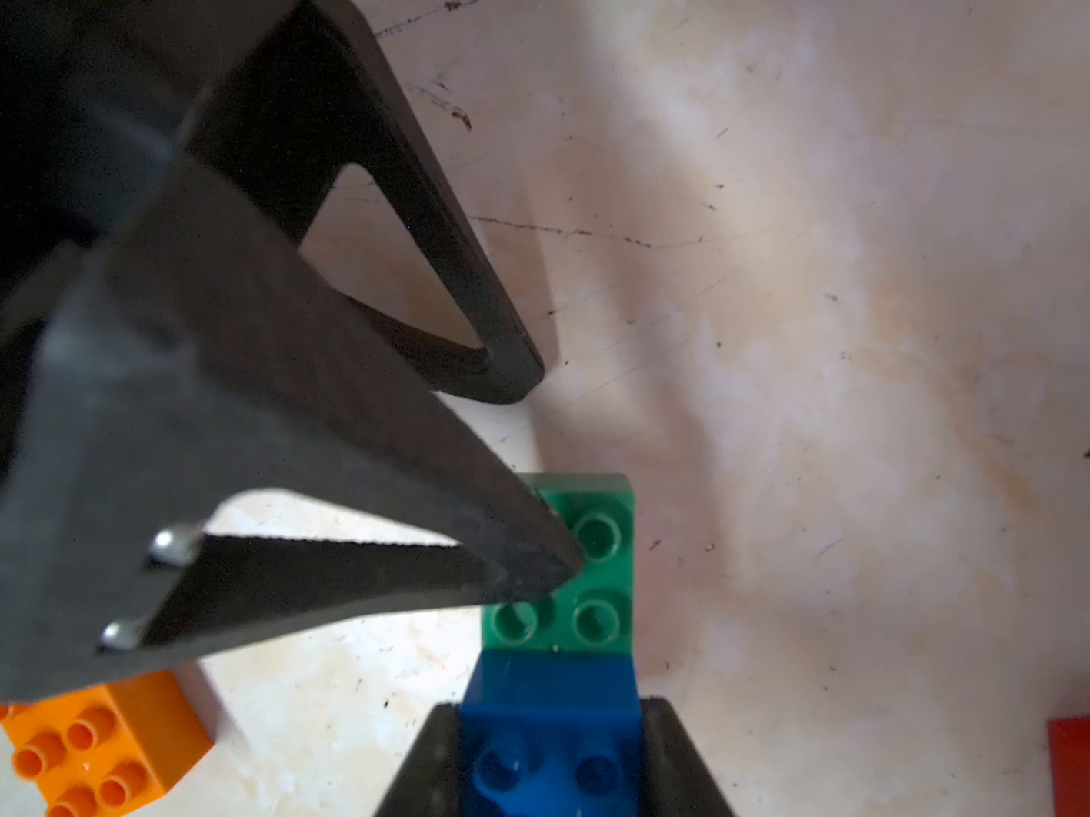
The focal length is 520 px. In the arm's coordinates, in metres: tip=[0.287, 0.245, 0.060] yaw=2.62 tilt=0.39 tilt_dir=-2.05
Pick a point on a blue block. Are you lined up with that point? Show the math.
Blue block: at (548, 768)
Going straight down, the gripper lands at: (545, 750)
Error right in the picture ~ 0.000 m
Error up in the picture ~ 0.004 m
Picture right, in the arm's axes = (cos(yaw), sin(yaw)) = (cos(2.62), sin(2.62)) = (-0.867, 0.498)
Picture up, in the arm's axes = (-sin(yaw), cos(yaw)) = (-0.498, -0.867)
Move = error right * picture right + error up * picture up = 0.000 * (-0.867, 0.498) + 0.004 * (-0.498, -0.867) = (-0.002, -0.003) m
Target = tip + move = (0.287, 0.245) + (-0.002, -0.003) = (0.285, 0.242) m
Length of the move = sqrt((-0.002)**2 + (-0.003)**2) = 0.004 m
Lined up (within 0.02 m)? 0.004 < 0.02, so yes
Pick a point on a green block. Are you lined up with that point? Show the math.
Green block: at (595, 560)
Going straight down, the gripper lands at: (545, 750)
Error right in the picture ~ 0.009 m
Error up in the picture ~ 0.031 m
Picture right, in the arm's axes = (cos(yaw), sin(yaw)) = (cos(2.62), sin(2.62)) = (-0.867, 0.498)
Picture up, in the arm's axes = (-sin(yaw), cos(yaw)) = (-0.498, -0.867)
Move = error right * picture right + error up * picture up = 0.009 * (-0.867, 0.498) + 0.031 * (-0.498, -0.867) = (-0.023, -0.022) m
Target = tip + move = (0.287, 0.245) + (-0.023, -0.022) = (0.264, 0.223) m
Length of the move = sqrt((-0.023)**2 + (-0.022)**2) = 0.032 m
Lined up (within 0.02 m)? 0.032 >= 0.02, so no
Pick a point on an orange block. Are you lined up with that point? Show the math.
Orange block: at (95, 760)
Going straight down, the gripper lands at: (545, 750)
Error right in the picture ~ -0.121 m
Error up in the picture ~ -0.029 m
Picture right, in the arm's axes = (cos(yaw), sin(yaw)) = (cos(2.62), sin(2.62)) = (-0.867, 0.498)
Picture up, in the arm's axes = (-sin(yaw), cos(yaw)) = (-0.498, -0.867)
Move = error right * picture right + error up * picture up = -0.121 * (-0.867, 0.498) + (-0.029) * (-0.498, -0.867) = (0.119, -0.035) m
Target = tip + move = (0.287, 0.245) + (0.119, -0.035) = (0.406, 0.210) m
Length of the move = sqrt(0.119**2 + (-0.035)**2) = 0.124 m
Lined up (within 0.02 m)? 0.124 >= 0.02, so no
